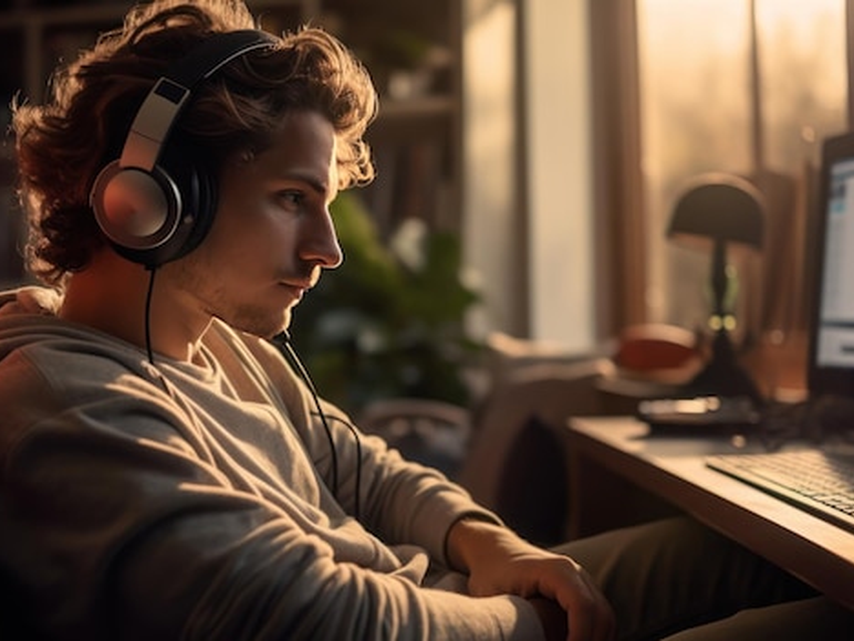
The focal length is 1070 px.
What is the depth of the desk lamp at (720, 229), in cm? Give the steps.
Endpoints: (716, 180), (713, 395)
True size ≈ 35.1 cm
Size in pixels = √((716 - 713)² + (395 - 180)²) = 215 px
Depth = focal length × true size / size in pixels = 1070 × 35.1 / 215 = 174.7 cm
